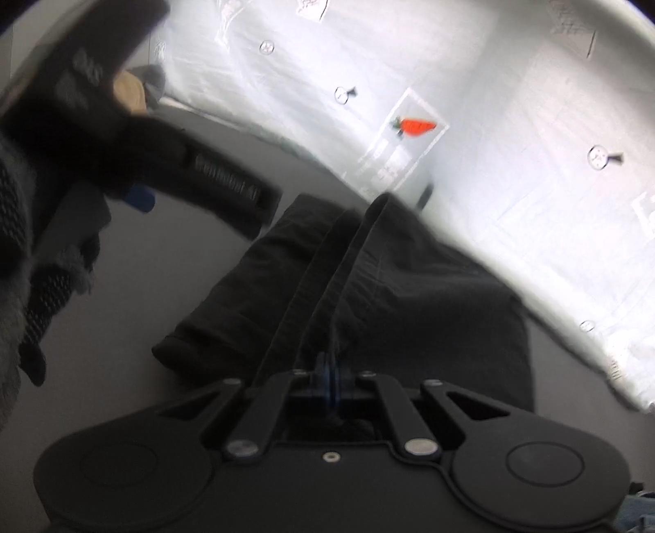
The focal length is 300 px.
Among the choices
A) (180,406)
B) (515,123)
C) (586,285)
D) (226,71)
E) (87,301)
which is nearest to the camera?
(180,406)

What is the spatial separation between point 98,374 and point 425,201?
478 mm

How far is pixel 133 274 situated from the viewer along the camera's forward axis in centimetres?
27.1

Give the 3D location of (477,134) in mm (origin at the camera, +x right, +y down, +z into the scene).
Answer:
(184, -193, 329)

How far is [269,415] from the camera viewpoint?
0.225ft

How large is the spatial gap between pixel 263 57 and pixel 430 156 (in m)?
0.352

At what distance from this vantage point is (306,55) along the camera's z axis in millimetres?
389

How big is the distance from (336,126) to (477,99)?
0.232 meters

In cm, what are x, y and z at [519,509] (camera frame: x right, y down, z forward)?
(3.1, 3.8, 3.3)

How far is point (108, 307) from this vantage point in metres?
0.239

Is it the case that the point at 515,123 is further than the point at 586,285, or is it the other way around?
the point at 586,285

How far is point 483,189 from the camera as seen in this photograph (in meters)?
0.372

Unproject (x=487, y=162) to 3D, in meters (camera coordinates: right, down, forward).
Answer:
(0.201, -0.161, 0.344)

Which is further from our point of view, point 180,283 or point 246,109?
point 246,109

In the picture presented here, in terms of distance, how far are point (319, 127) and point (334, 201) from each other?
138mm

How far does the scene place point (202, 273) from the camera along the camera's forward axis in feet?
0.995

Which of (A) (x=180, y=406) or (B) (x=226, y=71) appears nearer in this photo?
(A) (x=180, y=406)

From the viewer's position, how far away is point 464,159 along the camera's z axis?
14.27 inches

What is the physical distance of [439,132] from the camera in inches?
14.10

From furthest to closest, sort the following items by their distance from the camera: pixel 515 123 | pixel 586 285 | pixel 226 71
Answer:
pixel 226 71 > pixel 586 285 > pixel 515 123

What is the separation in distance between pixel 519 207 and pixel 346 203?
261 millimetres

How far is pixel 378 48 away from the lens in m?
0.328

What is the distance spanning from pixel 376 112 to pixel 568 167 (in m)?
0.283
